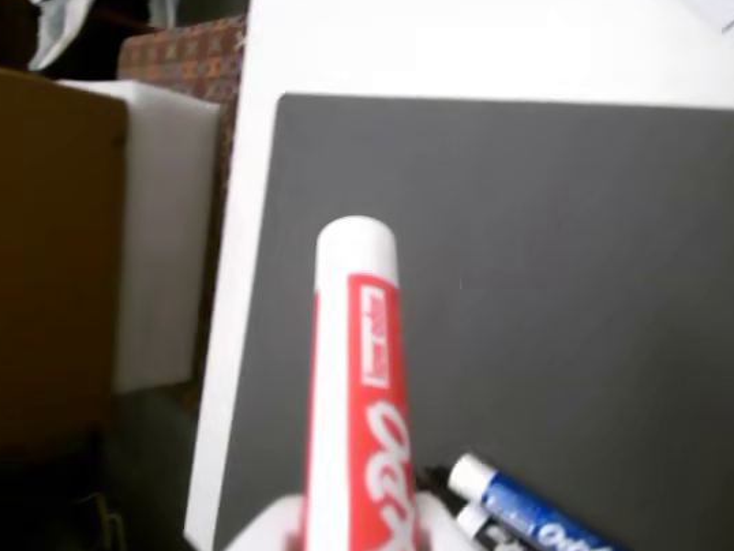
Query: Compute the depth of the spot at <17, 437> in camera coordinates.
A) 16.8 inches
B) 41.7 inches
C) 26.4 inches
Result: C)
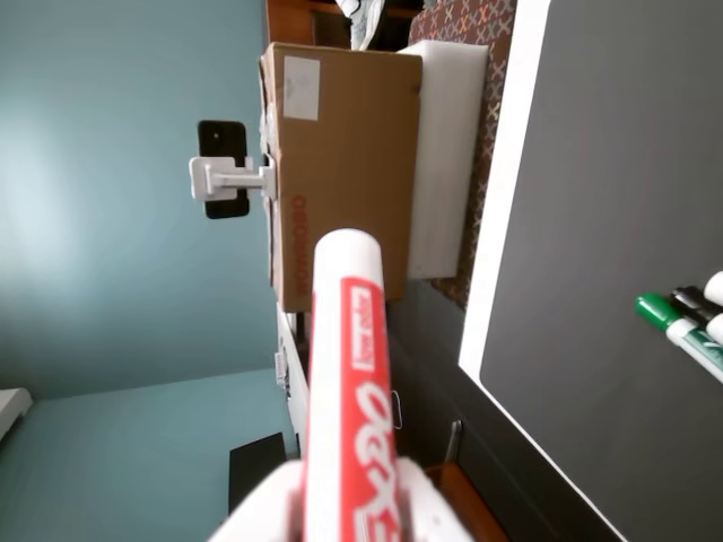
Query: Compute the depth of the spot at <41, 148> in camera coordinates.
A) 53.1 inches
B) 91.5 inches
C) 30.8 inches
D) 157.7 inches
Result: B)
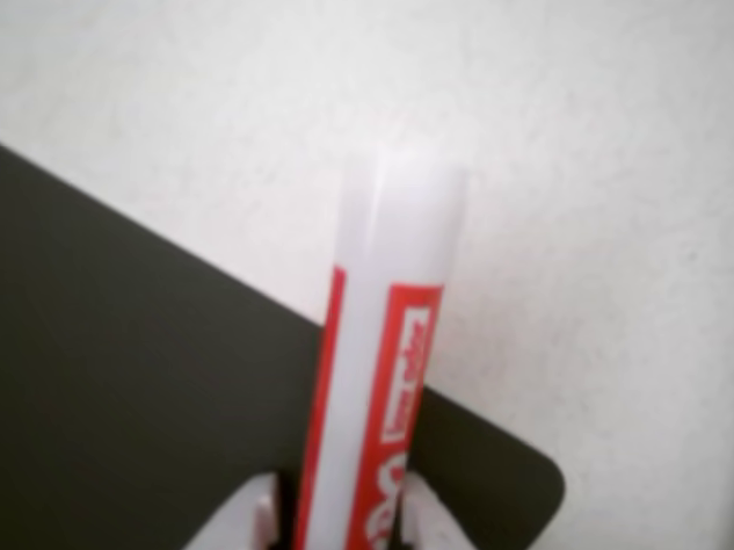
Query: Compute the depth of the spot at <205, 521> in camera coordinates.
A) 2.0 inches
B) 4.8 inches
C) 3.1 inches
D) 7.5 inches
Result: C)
